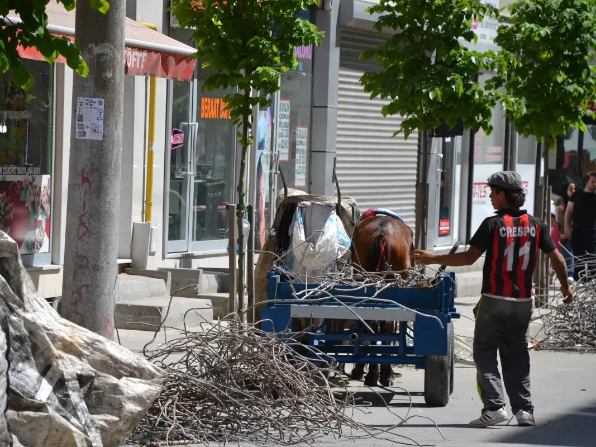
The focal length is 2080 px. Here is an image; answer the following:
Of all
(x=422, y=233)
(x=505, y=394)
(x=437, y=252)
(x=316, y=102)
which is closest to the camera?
(x=505, y=394)

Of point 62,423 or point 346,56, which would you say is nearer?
point 62,423

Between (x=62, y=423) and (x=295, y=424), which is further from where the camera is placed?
(x=295, y=424)

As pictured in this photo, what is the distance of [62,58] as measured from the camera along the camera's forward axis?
19871 millimetres

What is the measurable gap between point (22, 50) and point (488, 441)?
22.1 ft

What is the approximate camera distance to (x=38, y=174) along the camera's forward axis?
2303cm

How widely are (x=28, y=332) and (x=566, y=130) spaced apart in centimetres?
2049

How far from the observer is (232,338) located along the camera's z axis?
1407 cm

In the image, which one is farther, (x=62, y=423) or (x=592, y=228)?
(x=592, y=228)

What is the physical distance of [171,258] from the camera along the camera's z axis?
2692cm

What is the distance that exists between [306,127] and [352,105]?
2162mm

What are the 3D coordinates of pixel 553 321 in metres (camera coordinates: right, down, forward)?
(3.02, 1.16, 24.58)

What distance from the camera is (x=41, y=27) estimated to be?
37.3 feet

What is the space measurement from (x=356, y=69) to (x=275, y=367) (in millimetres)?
21930

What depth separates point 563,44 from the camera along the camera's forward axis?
94.6ft

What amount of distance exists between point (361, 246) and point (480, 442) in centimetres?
408

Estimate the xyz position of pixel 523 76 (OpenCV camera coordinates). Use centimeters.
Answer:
(320, -208, 2950)

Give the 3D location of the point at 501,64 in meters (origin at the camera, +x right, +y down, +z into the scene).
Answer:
(2.51, -1.96, 25.66)

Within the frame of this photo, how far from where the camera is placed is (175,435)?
42.1ft

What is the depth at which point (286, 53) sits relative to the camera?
60.9 ft

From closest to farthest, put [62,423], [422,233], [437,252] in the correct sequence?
1. [62,423]
2. [422,233]
3. [437,252]

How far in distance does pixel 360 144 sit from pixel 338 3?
304 cm

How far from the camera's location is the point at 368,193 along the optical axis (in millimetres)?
35744
